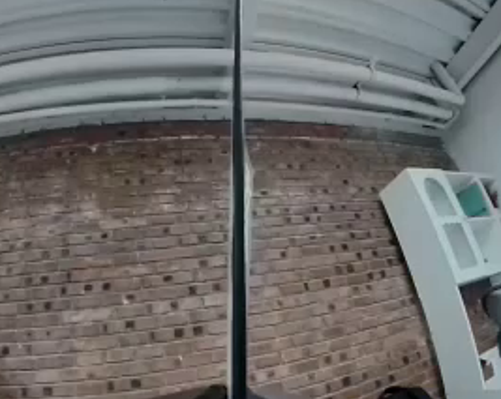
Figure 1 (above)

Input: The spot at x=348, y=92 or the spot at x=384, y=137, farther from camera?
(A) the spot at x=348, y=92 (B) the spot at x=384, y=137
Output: B
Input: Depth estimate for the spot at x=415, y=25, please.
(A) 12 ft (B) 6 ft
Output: B
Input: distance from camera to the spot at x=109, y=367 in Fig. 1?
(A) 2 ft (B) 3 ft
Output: B
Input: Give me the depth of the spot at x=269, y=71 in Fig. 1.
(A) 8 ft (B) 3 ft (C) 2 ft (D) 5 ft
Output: D
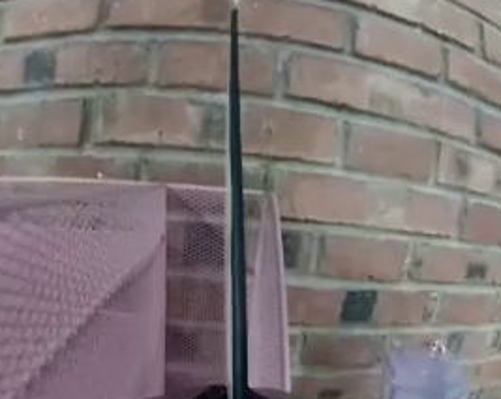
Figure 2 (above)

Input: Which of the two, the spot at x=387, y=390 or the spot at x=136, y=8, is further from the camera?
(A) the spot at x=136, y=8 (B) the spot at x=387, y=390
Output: A
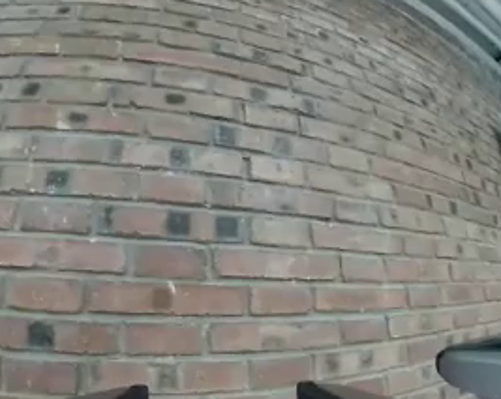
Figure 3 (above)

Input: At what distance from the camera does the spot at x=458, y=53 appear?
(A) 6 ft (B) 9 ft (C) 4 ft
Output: C
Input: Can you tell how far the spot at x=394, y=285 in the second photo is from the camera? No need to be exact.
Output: 1 ft
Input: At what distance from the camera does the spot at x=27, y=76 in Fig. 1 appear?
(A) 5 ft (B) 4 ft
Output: B
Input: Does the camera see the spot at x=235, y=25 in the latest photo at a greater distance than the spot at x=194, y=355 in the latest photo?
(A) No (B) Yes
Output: B
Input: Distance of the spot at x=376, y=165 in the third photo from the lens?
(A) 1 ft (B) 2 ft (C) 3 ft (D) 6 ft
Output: B
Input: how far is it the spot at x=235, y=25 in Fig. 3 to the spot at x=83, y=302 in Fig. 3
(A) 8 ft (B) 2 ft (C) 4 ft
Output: B
